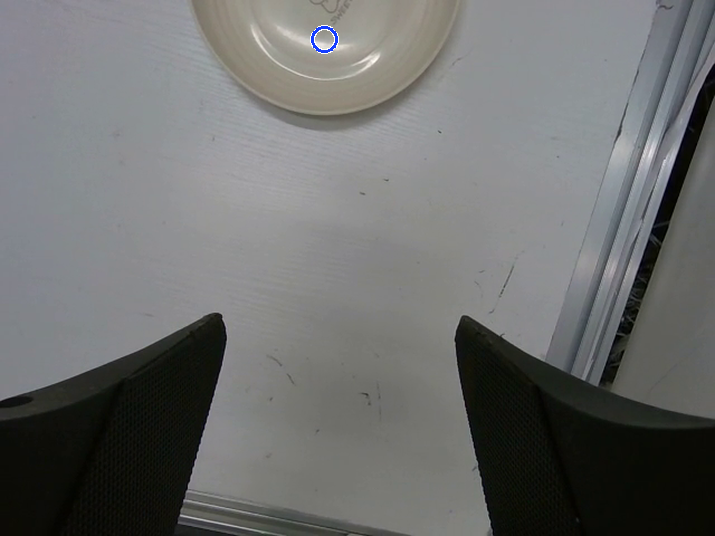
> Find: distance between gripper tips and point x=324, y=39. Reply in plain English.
It measures 27.5cm.
